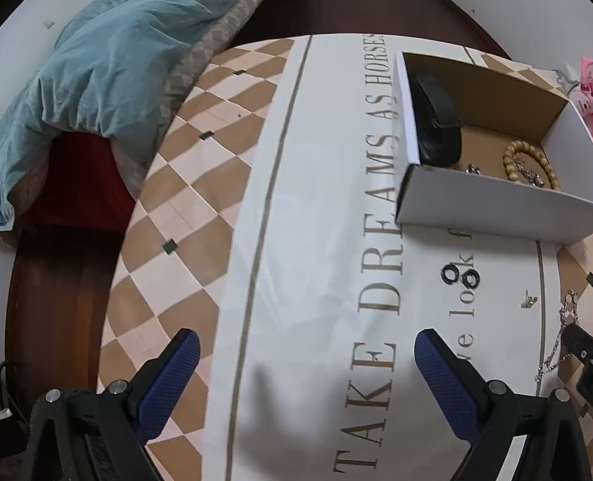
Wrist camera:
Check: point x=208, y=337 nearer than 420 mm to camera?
yes
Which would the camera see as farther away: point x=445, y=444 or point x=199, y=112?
point x=199, y=112
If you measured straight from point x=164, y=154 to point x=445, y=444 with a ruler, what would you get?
368 mm
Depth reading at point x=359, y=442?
132 mm
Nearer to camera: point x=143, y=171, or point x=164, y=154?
point x=164, y=154
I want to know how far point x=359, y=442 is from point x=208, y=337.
129 mm
